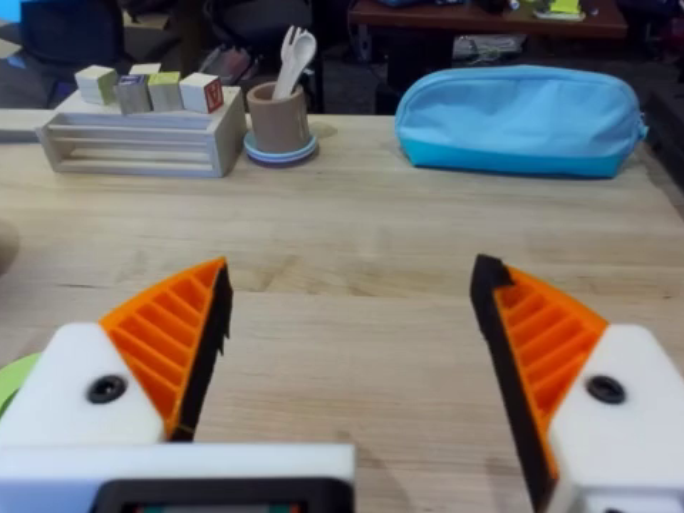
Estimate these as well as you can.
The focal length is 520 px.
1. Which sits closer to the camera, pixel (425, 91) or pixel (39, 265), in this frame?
pixel (39, 265)
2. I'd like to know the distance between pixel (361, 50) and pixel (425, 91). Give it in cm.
279.0
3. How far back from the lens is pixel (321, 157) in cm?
56.2
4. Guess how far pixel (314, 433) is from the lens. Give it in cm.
31.5
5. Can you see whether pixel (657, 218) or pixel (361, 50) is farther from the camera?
pixel (361, 50)
